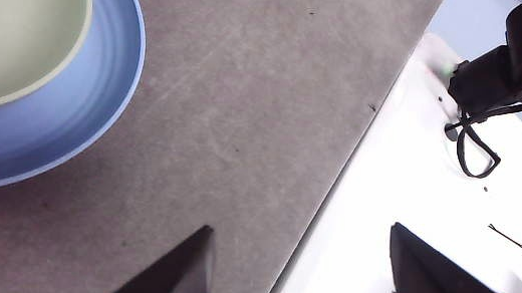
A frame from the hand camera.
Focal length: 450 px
* **the plate at (25, 136) horizontal offset from tool tip:** 5.6 in to the left
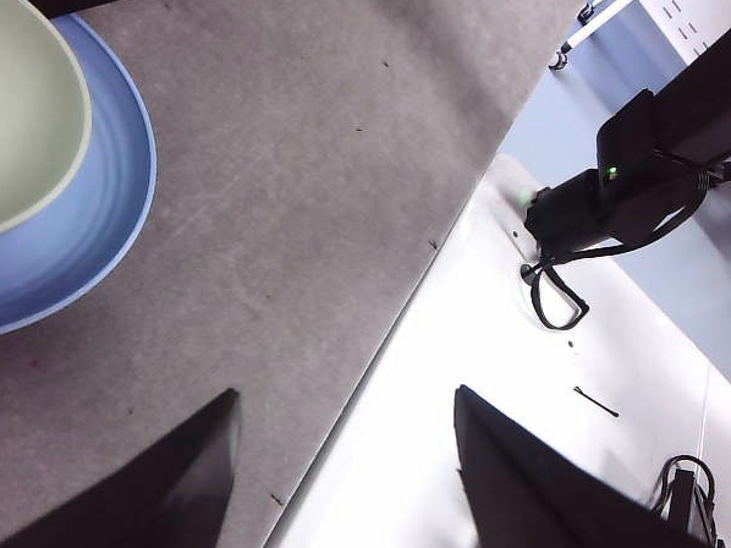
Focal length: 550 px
* **the plate at (12, 278) horizontal offset from tool tip:** 5.7 in to the left
